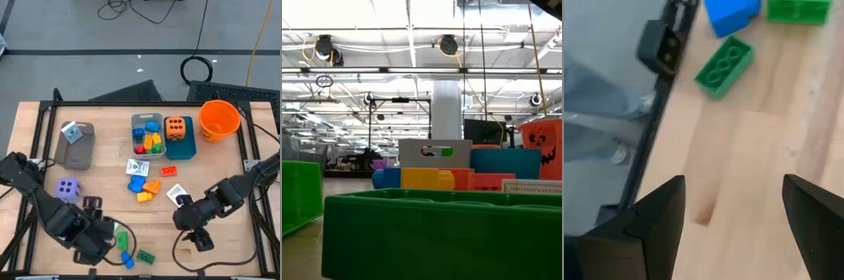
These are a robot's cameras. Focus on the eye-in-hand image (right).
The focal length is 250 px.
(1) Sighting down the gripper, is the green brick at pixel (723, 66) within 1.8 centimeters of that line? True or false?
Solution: False.
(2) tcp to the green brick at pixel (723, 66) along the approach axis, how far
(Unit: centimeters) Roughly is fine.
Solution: Approx. 19 centimeters.
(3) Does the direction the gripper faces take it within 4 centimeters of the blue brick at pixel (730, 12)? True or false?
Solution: False.
